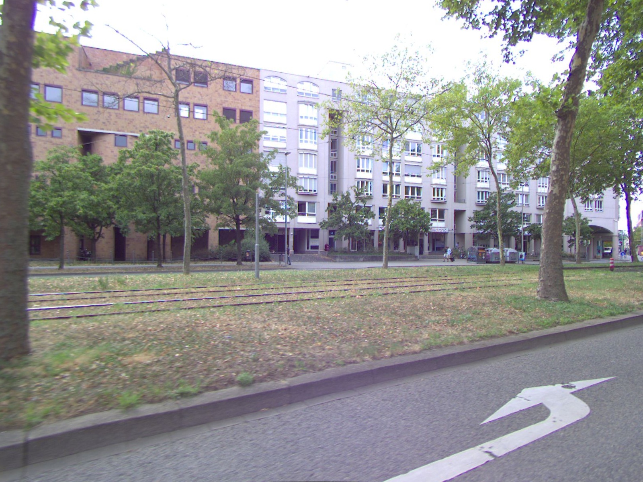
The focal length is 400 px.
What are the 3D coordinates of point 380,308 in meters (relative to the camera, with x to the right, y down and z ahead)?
(1.17, 1.28, 7.84)

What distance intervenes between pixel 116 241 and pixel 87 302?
1446 inches

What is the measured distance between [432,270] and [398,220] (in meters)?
22.2

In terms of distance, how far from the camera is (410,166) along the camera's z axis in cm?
5097

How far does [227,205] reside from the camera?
88.2 ft

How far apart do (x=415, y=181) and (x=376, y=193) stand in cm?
588

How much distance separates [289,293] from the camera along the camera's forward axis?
1105 cm

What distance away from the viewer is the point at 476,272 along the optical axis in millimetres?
18426

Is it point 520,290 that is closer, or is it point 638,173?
point 520,290

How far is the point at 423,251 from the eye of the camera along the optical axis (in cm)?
5061

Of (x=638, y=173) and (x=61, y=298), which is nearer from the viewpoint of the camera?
(x=61, y=298)

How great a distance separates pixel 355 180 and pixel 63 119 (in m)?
44.2

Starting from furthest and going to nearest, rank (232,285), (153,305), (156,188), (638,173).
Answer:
1. (638,173)
2. (156,188)
3. (232,285)
4. (153,305)

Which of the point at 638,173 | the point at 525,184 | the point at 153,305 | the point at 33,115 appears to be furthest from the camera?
the point at 525,184

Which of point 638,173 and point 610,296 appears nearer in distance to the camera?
point 610,296

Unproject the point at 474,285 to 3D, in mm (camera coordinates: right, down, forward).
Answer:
(4868, 1363, 12562)

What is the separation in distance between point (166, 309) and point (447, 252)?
132 ft

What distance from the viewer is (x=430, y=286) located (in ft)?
40.4

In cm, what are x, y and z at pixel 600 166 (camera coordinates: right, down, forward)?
(2606, -672, 3711)

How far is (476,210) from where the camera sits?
4940 cm

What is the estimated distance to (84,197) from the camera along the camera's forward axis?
23.1 meters

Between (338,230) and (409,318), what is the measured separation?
113 feet

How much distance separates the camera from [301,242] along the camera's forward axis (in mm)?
48840
